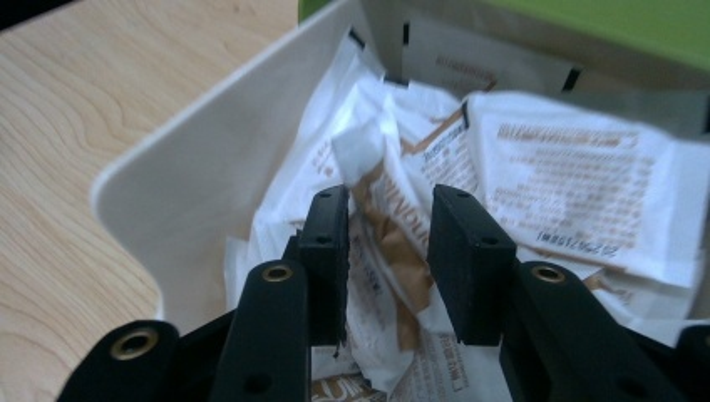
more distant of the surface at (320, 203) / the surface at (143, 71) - the surface at (143, 71)
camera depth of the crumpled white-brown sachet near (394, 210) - 103 mm
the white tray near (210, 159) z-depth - 104 mm
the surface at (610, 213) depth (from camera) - 98 mm
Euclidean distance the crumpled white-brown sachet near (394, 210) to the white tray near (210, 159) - 54 mm
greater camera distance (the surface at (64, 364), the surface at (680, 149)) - the surface at (64, 364)
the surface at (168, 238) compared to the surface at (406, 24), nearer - the surface at (168, 238)
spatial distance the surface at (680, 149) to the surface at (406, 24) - 103 mm
